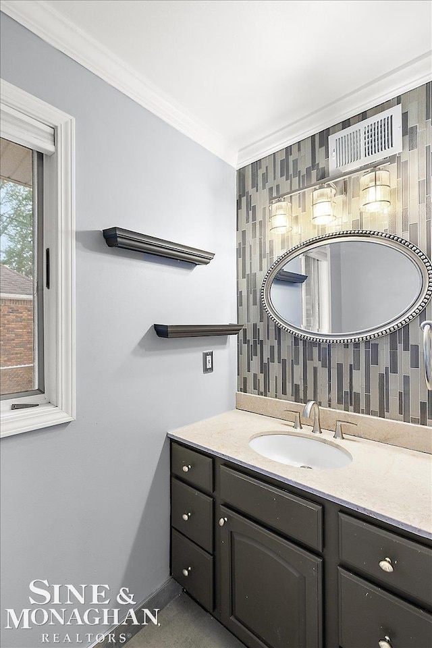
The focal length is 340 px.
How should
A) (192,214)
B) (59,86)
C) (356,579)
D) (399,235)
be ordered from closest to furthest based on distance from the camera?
1. (356,579)
2. (59,86)
3. (399,235)
4. (192,214)

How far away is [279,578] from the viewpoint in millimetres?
1253

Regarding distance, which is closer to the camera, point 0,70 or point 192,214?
point 0,70

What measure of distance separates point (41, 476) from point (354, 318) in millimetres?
1500

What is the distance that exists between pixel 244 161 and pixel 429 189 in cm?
109

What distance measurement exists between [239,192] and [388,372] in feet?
4.57

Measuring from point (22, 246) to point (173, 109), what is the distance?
1.05m

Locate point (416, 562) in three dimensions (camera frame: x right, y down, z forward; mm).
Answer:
(558, 663, 941)

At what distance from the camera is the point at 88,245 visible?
4.53 feet

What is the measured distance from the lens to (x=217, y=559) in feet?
4.91

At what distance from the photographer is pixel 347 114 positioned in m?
1.69

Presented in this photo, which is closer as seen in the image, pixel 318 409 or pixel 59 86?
pixel 59 86

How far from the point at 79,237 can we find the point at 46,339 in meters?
0.42

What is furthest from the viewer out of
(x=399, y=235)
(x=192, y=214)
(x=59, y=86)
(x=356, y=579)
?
(x=192, y=214)

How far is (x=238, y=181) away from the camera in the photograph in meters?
2.19

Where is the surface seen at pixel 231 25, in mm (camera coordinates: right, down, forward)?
(57, -1121, 1271)

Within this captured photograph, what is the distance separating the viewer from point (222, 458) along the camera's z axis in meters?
1.47

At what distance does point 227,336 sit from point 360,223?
3.20ft

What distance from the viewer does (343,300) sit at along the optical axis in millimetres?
1707

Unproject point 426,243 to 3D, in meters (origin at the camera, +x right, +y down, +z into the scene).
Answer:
(0.92, -0.35, 1.48)

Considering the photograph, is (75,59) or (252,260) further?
(252,260)

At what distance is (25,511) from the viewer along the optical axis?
118 centimetres

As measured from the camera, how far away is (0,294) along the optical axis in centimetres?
120
